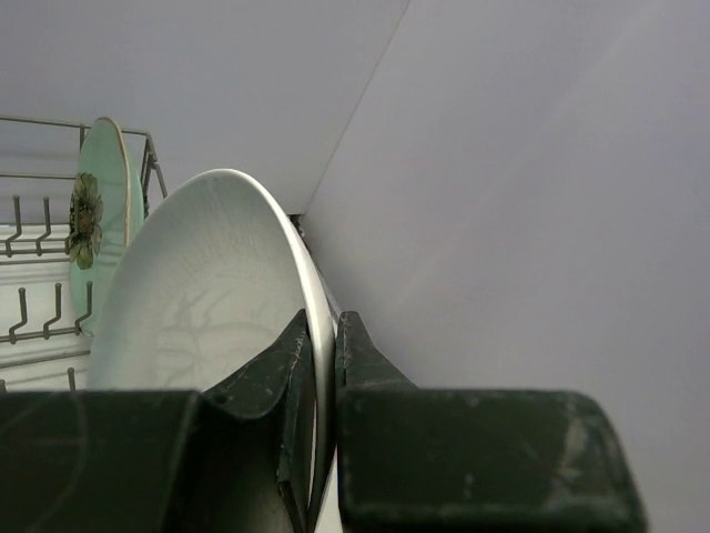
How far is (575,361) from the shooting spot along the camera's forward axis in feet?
1.342

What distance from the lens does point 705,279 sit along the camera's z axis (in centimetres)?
32.5

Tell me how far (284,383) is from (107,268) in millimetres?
373

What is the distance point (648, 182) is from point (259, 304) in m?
0.329

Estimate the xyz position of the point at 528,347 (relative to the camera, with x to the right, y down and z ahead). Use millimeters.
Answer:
(186, 78, 445)

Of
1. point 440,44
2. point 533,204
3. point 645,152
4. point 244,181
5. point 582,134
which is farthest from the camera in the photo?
point 440,44

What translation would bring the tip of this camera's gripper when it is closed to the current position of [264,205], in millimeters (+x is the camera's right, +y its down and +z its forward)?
(-26, -42, 19)

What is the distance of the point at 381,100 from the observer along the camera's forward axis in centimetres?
56.9

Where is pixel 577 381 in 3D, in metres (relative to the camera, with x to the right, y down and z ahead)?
(0.219, 0.105, 0.410)

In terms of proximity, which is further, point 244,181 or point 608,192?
point 608,192

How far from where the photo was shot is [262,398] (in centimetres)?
7.4

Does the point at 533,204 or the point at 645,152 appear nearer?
the point at 645,152

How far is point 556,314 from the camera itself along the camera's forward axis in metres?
0.418

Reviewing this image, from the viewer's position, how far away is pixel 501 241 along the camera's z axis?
1.492 ft

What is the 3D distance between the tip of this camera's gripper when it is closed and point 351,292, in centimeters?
51.6

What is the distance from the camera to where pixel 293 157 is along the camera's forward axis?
2.084 ft

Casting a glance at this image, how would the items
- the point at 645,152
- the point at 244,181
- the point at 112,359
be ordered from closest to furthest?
the point at 244,181
the point at 112,359
the point at 645,152

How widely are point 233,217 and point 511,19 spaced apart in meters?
0.377

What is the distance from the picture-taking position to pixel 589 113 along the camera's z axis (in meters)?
0.374

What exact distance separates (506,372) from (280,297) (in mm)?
357

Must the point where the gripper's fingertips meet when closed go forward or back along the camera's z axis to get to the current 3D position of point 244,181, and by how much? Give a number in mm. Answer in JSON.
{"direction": "forward", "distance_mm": 26}

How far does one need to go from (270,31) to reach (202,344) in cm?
38.1

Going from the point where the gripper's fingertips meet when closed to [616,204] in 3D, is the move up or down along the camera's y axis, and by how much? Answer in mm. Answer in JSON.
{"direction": "up", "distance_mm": 73}

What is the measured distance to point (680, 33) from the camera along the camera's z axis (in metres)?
0.320

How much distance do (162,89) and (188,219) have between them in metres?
0.325

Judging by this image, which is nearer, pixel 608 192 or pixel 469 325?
pixel 608 192

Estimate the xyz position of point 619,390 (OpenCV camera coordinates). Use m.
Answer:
(0.241, 0.106, 0.381)
